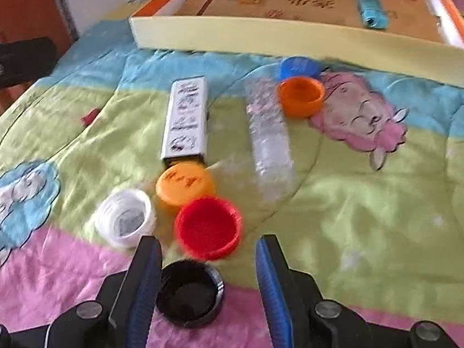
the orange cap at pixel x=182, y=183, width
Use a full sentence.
Width-wise, the orange cap at pixel x=182, y=183 comes in at 1.2 in.
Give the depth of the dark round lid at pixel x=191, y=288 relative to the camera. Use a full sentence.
The dark round lid at pixel x=191, y=288 sits 5.5 in from the camera.
